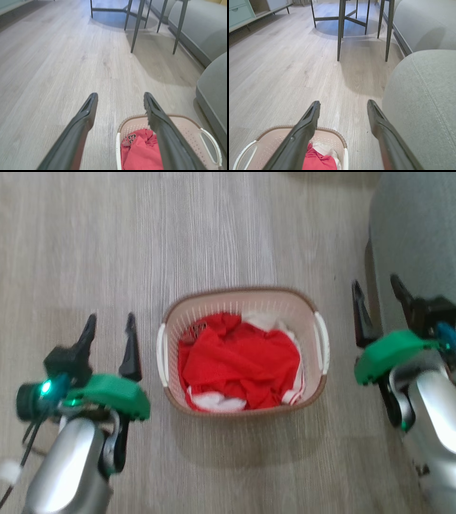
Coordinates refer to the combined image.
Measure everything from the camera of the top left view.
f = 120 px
Which is closer to where the photo was taken from, the basket near (185, 132) or pixel (156, 28)? Answer: The basket near (185, 132)
How far is pixel (61, 58) beyond pixel (47, 147) as seen from the camera? Answer: Approx. 16.1 inches
Depth of pixel (56, 6) from the viewer? Answer: Approx. 70.5 inches
Where along the depth axis is pixel (122, 141), counting from the camera? Answer: Approx. 17.3 inches
Can you tell how far pixel (106, 74) is from the camera? Answer: Approx. 30.6 inches
